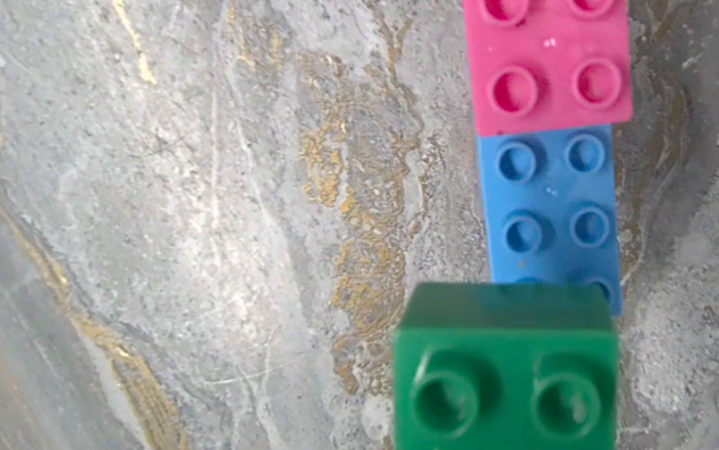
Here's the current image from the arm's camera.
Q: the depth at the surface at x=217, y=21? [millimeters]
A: About 213 millimeters.
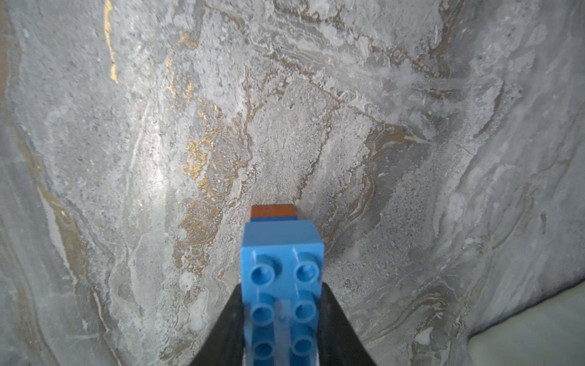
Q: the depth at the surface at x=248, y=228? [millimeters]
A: About 90 millimeters.
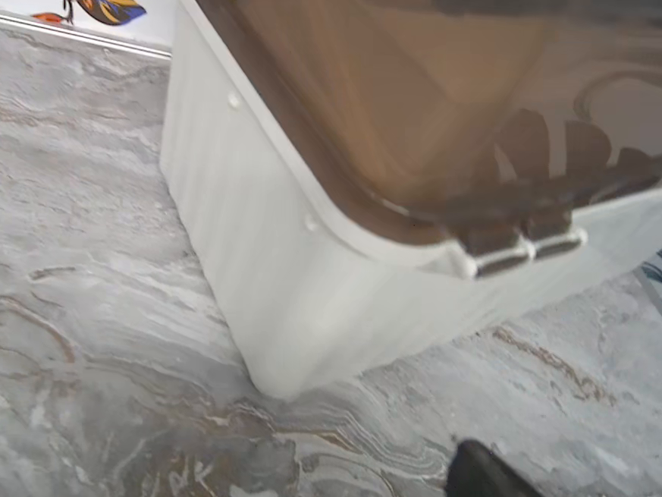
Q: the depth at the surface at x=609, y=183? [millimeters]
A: About 222 millimeters.
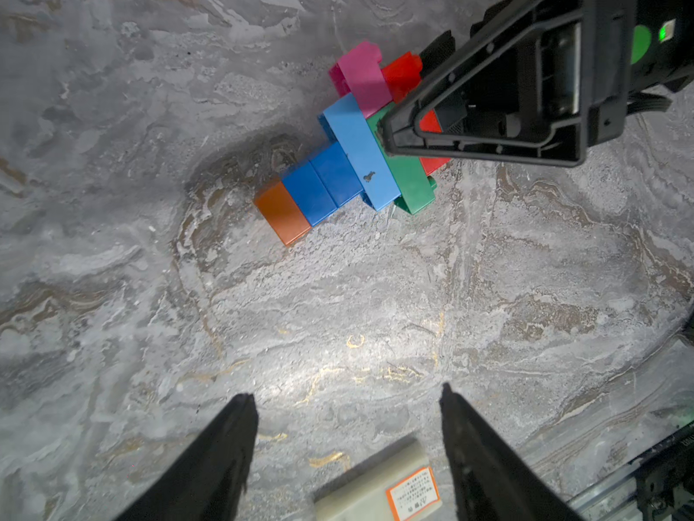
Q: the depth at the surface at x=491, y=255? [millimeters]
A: About 253 millimeters.
